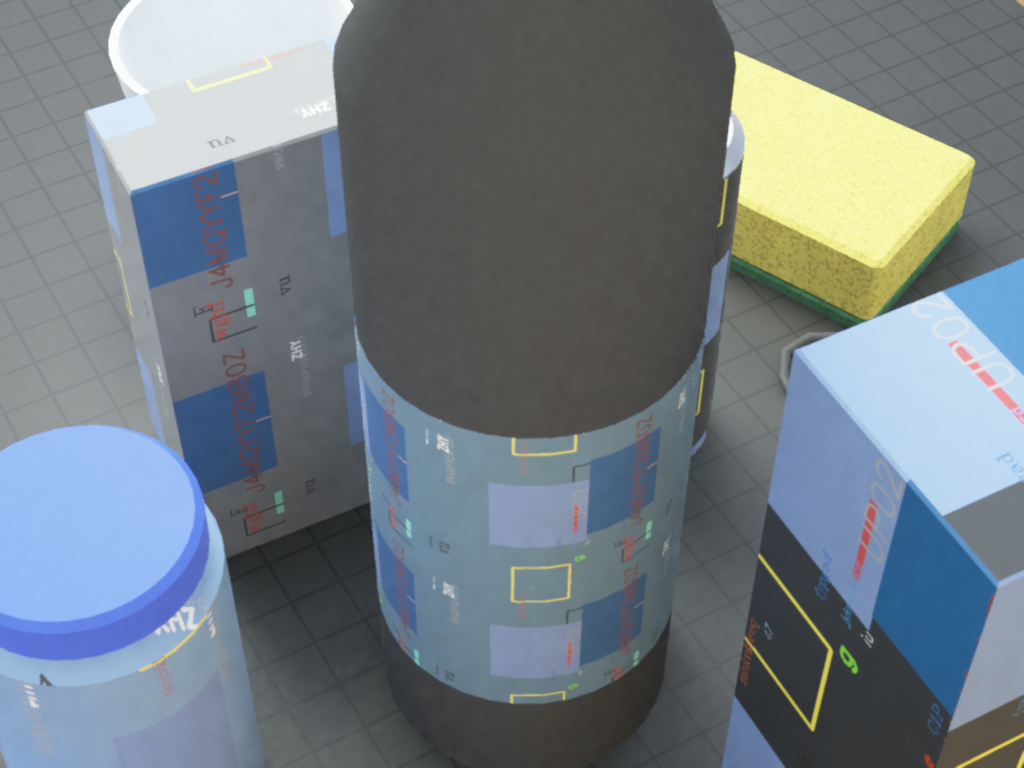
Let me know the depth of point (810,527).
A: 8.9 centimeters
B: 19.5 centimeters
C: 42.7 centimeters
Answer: C
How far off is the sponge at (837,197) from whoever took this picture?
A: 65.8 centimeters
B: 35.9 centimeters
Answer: A
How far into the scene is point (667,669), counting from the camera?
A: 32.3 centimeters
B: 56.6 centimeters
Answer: B
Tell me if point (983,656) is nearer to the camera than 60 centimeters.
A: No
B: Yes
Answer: B
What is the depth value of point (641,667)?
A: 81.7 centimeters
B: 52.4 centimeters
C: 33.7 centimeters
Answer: B
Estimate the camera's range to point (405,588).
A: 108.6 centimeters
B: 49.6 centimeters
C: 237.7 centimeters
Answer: B
